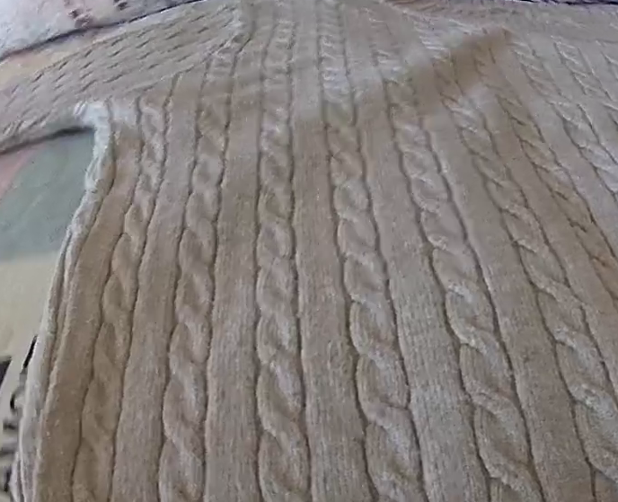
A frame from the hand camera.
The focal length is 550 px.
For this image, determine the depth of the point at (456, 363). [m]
Around 0.131 metres.
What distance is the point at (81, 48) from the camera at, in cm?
I'd estimate 36.7 centimetres.
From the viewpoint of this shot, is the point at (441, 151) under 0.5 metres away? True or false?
True
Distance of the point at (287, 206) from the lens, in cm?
Its depth is about 18.9 centimetres.
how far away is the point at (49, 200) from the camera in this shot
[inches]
That's 8.7 inches.
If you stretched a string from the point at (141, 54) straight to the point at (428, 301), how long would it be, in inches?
Close to 10.7 inches.
